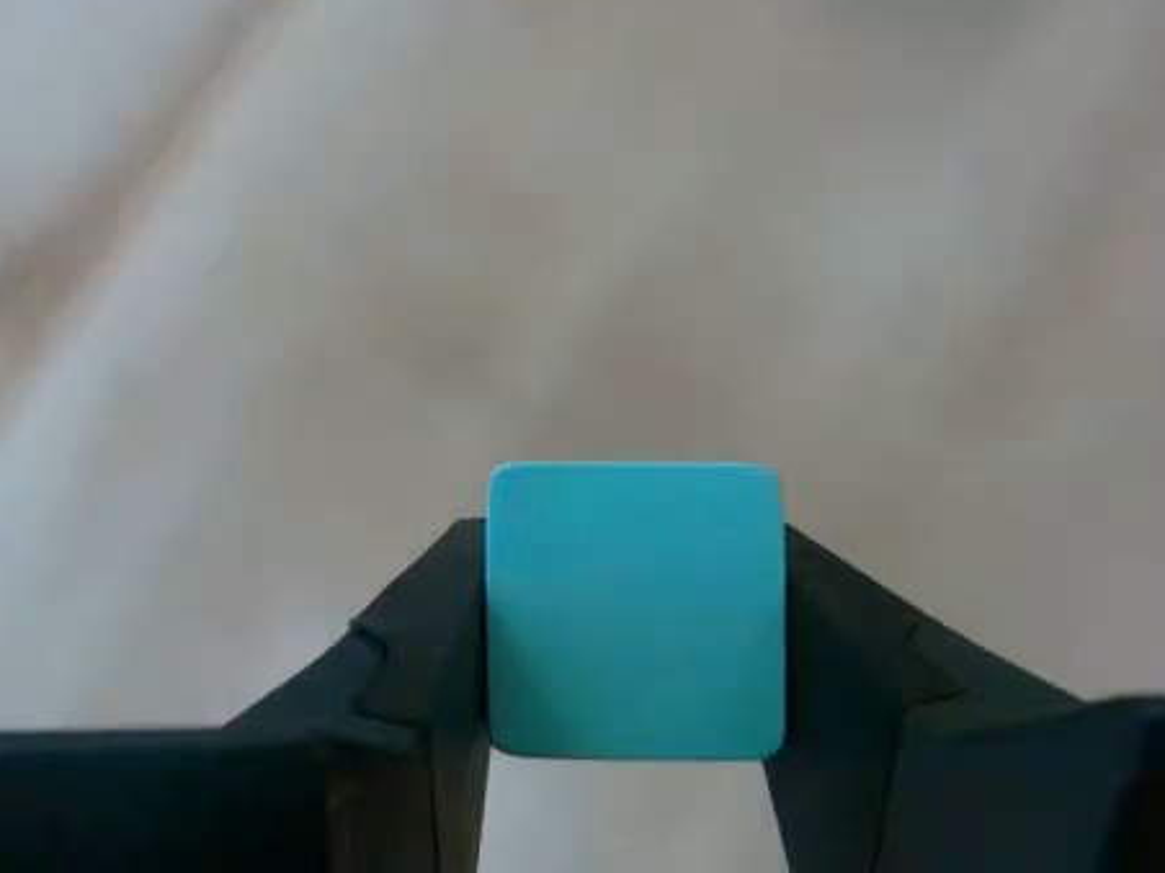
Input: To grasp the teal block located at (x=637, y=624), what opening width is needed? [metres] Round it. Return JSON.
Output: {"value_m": 0.03}
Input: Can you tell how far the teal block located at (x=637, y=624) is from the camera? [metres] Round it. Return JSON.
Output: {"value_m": 0.08}
